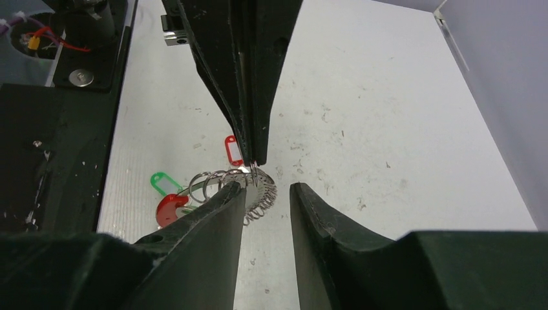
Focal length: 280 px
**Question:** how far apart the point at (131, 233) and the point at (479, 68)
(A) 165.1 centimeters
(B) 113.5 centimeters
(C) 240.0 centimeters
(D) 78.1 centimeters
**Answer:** D

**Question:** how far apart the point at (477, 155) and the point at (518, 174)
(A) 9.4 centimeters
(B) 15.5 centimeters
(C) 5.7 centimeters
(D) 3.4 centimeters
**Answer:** A

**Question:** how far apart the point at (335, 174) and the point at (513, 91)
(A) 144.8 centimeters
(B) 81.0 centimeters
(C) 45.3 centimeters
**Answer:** C

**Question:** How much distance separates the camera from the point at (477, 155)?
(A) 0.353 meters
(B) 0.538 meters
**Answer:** B

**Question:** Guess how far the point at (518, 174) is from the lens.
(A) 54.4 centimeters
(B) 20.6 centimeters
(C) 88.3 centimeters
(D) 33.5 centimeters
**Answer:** A

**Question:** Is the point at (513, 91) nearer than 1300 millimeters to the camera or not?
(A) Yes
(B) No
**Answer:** A

